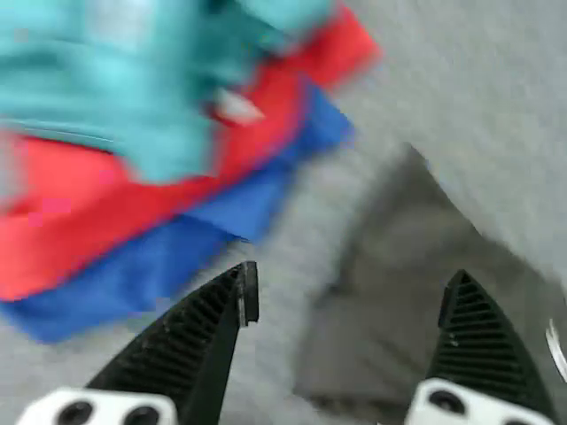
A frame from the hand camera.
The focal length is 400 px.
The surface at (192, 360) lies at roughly 9.0 cm from the camera.
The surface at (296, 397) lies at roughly 26.1 cm from the camera.
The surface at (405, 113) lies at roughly 27.7 cm from the camera.
